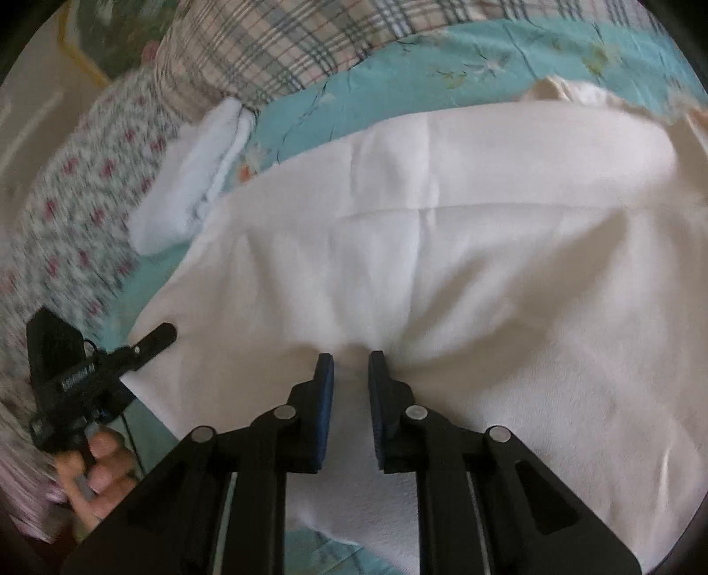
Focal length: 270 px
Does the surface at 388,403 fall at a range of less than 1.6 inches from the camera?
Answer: No
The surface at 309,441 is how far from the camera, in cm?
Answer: Roughly 7.4 centimetres from the viewpoint.
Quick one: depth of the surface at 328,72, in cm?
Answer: I'd say 34.9 centimetres.
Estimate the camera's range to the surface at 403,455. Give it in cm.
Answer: 6.9 centimetres from the camera.
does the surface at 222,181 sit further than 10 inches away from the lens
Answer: Yes
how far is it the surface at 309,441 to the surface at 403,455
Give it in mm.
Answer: My estimate is 29 millimetres.
